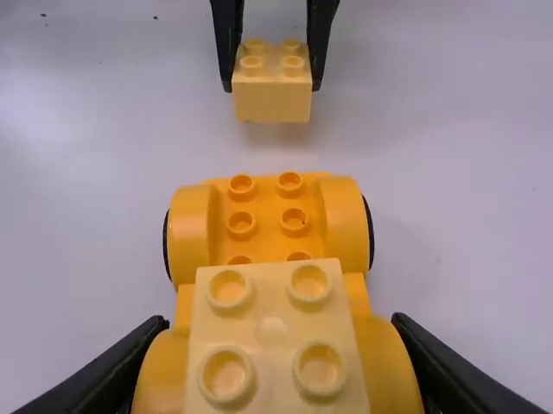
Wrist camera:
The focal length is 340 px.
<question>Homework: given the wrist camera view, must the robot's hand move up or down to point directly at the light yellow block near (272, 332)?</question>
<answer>Up.</answer>
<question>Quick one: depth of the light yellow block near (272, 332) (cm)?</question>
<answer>About 6.6 cm.</answer>
